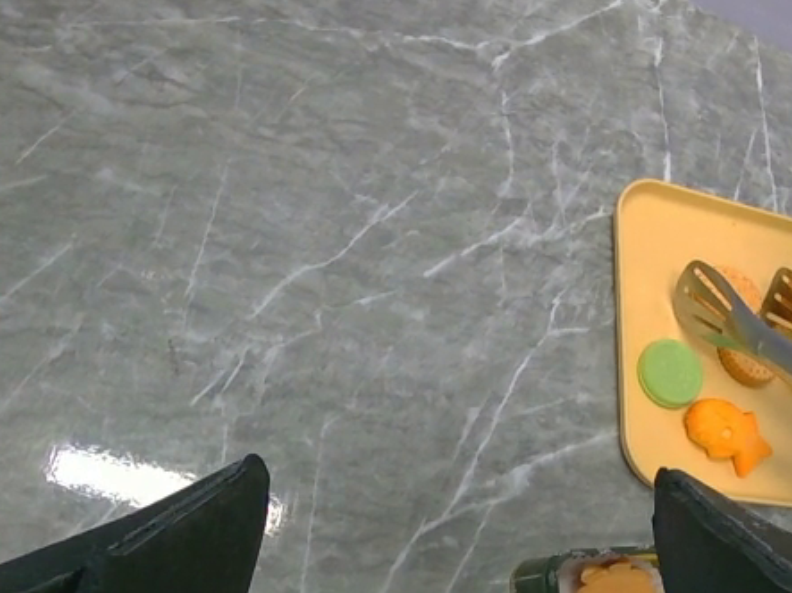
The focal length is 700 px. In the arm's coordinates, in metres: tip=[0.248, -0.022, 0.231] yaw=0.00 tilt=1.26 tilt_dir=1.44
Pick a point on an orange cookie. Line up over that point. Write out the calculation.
Orange cookie: pixel (721, 427)
Where the gripper would land: (311, 577)
Error right in the image ≈ 0.240 m
Error up in the image ≈ 0.101 m
Image right, in the arm's axes = (cos(yaw), sin(yaw)) = (cos(0.00), sin(0.00)) = (1.000, 0.000)
Image up, in the arm's axes = (-sin(yaw), cos(yaw)) = (0.000, 1.000)
Move = error right × image right + error up × image up = 0.240 × (1.000, 0.000) + 0.101 × (0.000, 1.000) = (0.240, 0.101) m
Goal = tip + move = (0.248, -0.022) + (0.240, 0.101) = (0.488, 0.079) m
Distance to move = √(0.240² + 0.101²) = 0.260 m
Already lined up (within 0.02 m)? 0.260 ≥ 0.02, so no
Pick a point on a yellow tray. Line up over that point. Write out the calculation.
Yellow tray: pixel (669, 224)
Where the gripper would land: (311, 577)
Error right in the image ≈ 0.224 m
Error up in the image ≈ 0.254 m
Image right, in the arm's axes = (cos(yaw), sin(yaw)) = (cos(0.00), sin(0.00)) = (1.000, 0.000)
Image up, in the arm's axes = (-sin(yaw), cos(yaw)) = (0.000, 1.000)
Move = error right × image right + error up × image up = 0.224 × (1.000, 0.000) + 0.254 × (0.000, 1.000) = (0.224, 0.254) m
Goal = tip + move = (0.248, -0.022) + (0.224, 0.254) = (0.472, 0.232) m
Distance to move = √(0.224² + 0.254²) = 0.339 m
Already lined up (within 0.02 m)? 0.339 ≥ 0.02, so no
